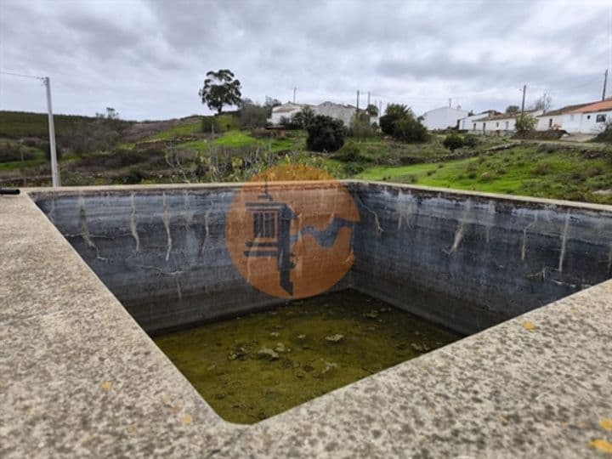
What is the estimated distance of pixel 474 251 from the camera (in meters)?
4.91

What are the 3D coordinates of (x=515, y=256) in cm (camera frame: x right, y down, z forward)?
(238, 30, 454)

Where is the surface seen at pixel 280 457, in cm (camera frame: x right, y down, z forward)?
(-5, 45, 79)

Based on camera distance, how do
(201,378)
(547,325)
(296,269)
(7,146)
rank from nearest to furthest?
(547,325), (201,378), (296,269), (7,146)

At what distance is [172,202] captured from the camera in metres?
4.91

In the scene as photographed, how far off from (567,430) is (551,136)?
2463 cm

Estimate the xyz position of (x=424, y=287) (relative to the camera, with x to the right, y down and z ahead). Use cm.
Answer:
(163, 80, 548)

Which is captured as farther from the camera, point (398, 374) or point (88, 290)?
point (88, 290)

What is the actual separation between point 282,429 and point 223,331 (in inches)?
173

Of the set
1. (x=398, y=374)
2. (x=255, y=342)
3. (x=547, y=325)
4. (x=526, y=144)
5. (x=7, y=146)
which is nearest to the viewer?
(x=398, y=374)

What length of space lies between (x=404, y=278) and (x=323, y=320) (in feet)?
4.39

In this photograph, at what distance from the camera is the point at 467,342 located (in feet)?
4.24

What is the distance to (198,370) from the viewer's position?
4.15 meters

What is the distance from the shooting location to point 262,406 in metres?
3.51

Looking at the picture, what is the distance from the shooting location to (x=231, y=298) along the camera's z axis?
18.0 ft

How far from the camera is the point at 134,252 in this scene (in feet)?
15.6

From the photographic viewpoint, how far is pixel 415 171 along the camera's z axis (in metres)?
13.8

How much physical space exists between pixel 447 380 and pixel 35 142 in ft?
86.6

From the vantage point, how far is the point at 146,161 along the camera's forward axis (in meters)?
18.3

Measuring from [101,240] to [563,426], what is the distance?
15.4 ft

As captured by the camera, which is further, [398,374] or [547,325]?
[547,325]

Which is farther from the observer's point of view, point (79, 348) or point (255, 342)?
point (255, 342)

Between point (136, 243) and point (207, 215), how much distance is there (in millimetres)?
930
